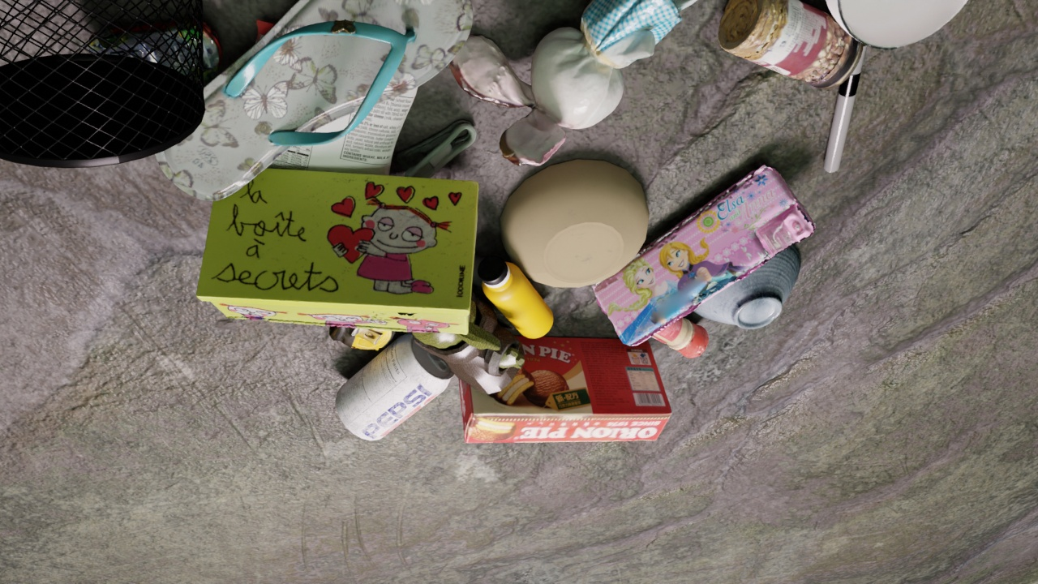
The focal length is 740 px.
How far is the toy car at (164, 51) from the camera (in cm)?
55.4
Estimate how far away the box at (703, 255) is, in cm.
76.8
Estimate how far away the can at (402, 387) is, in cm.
85.1
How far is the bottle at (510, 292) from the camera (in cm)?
77.1
